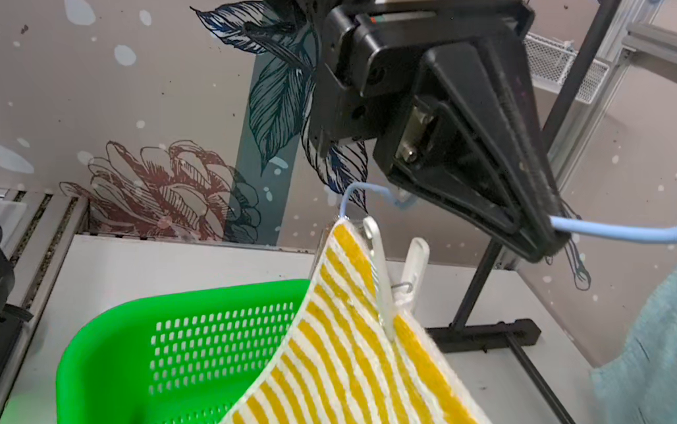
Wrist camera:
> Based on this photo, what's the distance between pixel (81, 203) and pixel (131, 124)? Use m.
0.127 meters
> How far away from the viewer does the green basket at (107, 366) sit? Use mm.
Somewhere near 358 millimeters.
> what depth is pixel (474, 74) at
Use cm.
Around 16.2 centimeters.
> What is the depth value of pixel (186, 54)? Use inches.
That's 22.6 inches.
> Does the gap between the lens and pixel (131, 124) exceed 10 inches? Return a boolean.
true
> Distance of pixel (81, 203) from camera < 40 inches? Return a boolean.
true
